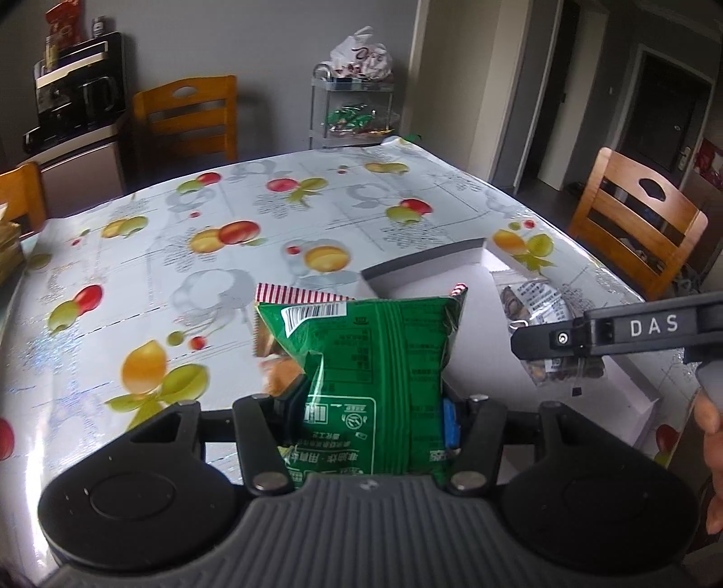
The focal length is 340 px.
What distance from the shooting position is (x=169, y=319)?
30.9cm

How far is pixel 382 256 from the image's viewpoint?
42.0cm

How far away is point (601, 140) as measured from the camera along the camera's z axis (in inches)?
108.56

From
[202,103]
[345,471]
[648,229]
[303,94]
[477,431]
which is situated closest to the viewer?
[477,431]

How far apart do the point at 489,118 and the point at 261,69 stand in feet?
5.487

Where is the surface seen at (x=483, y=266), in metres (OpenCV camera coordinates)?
(0.154, -0.047, 0.423)

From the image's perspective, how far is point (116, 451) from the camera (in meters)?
0.056

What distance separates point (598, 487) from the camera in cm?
4.8

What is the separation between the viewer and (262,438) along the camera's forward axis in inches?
3.01

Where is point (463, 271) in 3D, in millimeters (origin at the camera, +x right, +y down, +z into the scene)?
(121, -39, 409)

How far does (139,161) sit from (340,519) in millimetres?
1450

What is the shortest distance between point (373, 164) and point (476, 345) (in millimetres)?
475

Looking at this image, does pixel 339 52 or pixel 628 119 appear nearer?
pixel 339 52

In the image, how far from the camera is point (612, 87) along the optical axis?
89.05 inches

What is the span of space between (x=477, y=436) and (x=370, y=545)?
0.043m

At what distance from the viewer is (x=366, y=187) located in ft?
1.850

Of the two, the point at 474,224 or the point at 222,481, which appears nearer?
the point at 222,481

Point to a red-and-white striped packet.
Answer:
[298, 294]

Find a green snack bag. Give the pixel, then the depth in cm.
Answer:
(374, 362), 12.8 cm
